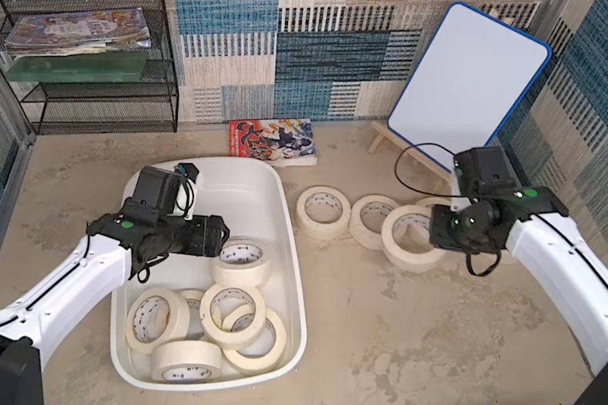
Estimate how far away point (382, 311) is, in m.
0.932
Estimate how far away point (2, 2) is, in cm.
95.9
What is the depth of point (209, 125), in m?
1.271
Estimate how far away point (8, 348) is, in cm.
45.4
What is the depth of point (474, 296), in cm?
94.0
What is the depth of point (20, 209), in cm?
109.5
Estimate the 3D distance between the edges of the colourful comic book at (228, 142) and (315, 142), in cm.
21.1
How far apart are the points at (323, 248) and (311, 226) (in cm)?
5.3
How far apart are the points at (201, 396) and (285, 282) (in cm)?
25.6
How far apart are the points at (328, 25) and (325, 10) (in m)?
0.037
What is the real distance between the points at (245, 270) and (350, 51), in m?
0.580
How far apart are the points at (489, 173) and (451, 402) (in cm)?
42.2
